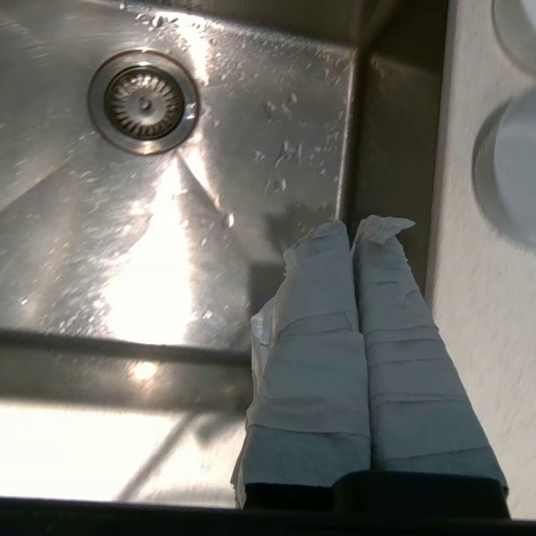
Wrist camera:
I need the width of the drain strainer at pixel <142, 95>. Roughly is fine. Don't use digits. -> one hundred eighteen millimetres
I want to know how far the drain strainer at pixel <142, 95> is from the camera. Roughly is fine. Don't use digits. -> five hundred forty millimetres
